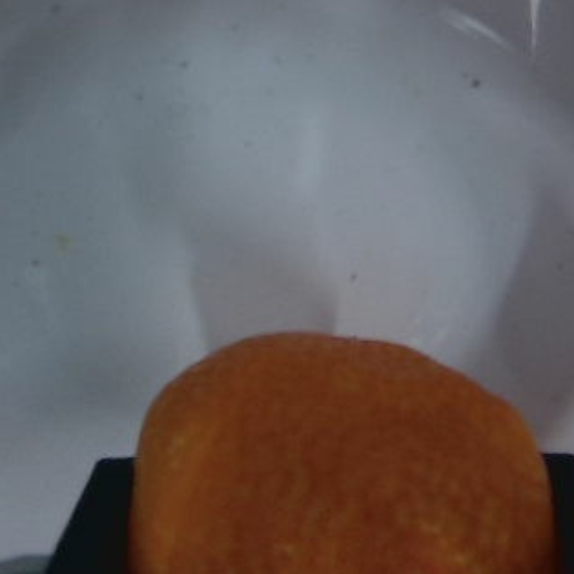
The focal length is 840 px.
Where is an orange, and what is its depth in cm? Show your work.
Location: (328, 480)
Endpoints: (135, 479), (547, 479)
Size in pixels = 547 - 135 = 412 px
Actual size ≈ 6.0 cm
Depth = focal length * actual size / size in pixels = 840 * 6.0 / 412 = 12.2 cm
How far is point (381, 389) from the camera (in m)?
0.124
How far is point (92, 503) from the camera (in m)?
0.123
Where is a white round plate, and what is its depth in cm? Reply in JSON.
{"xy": [99, 64], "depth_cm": 14.6}
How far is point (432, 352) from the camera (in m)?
0.181
